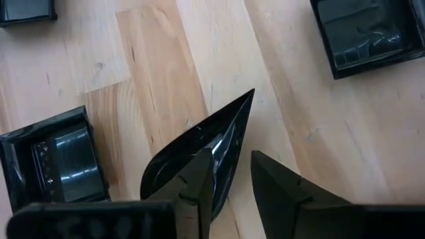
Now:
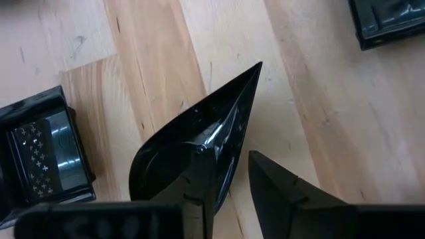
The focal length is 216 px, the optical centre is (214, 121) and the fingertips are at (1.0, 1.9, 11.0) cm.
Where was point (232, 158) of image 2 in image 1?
[230, 169]
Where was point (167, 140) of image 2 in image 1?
[174, 153]
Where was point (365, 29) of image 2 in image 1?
[337, 62]
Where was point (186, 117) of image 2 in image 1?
[190, 134]
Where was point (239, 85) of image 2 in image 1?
[235, 107]
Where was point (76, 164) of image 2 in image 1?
[92, 173]
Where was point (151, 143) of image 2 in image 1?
[160, 156]
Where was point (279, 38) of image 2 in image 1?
[269, 67]
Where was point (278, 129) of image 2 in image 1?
[269, 143]
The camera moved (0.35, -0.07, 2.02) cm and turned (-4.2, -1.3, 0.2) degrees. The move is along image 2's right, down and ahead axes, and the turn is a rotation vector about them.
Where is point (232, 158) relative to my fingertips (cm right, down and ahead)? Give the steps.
Same point in image 1: (230, 169)
Lens distortion: small
Corrected for the turn = (230, 169) rotated by (4.2, 1.3, -0.2) degrees = (235, 153)
Disparity in y = 153 - 158 = -5 px, too small to triangulate
Estimated depth ≈ 10.8 cm
Right of the camera = (x - centre x) · depth / focal length = (232 - 214) · 10.8 / 216 = 0.9 cm
Down from the camera = (y - centre y) · depth / focal length = (158 - 121) · 10.8 / 216 = 1.9 cm
Offset = (right, down, depth) - fingertips = (0.9, 1.9, 10.8) - (1.0, 1.9, 11.0) = (-0.1, 0.0, -0.2) cm
Between the fingers? yes
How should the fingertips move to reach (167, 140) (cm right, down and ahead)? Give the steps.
Same point in image 1: (174, 153)
Lens distortion: small
Corrected for the turn = (174, 153) rotated by (4.2, 1.3, -0.2) degrees = (179, 137)
Disparity in x = 179 - 167 = 12 px
Pixels from centre = 179 - 214 = -35 px
Depth = (focal length · move right - pixels from centre · move ahead) / disparity = (216 · 0.35 - (-35) · 2.02) / 12 = (75.6 - (-70.7)) / 12 = 146.3 / 12 = 12.2 cm
Right of the camera = (x - centre x) · depth / focal length = (167 - 214) · 12.2 / 216 = -2.7 cm
Down from the camera = (y - centre y) · depth / focal length = (140 - 121) · 12.2 / 216 = 1.1 cm
Offset = (right, down, depth) - fingertips = (-2.7, 1.1, 12.2) - (1.0, 1.9, 11.0) = (-3.7, -0.8, 1.2) cm
Between the fingers? maybe
